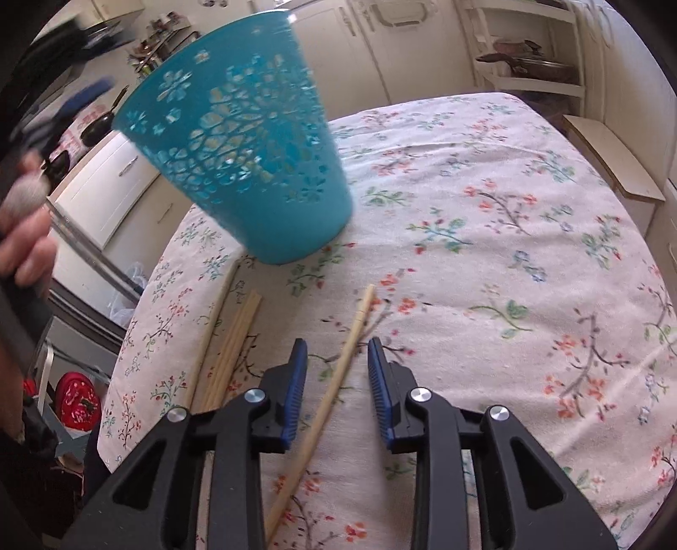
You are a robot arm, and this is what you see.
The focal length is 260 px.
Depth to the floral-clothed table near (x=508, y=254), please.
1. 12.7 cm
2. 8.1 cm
1
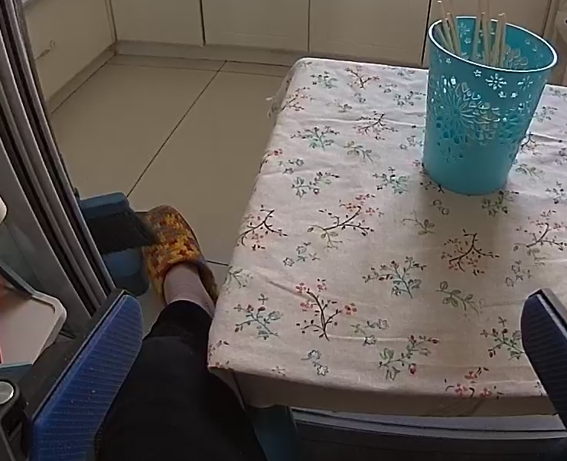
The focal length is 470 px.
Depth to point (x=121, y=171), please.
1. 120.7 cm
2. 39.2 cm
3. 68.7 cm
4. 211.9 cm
1
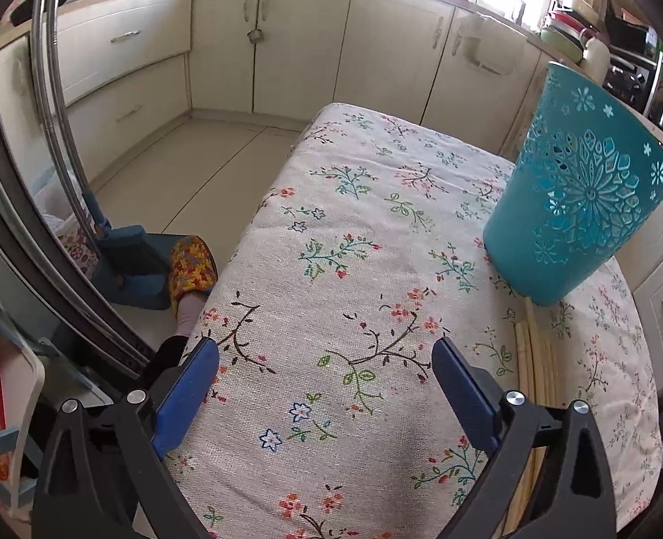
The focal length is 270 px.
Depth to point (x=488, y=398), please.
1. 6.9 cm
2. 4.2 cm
1
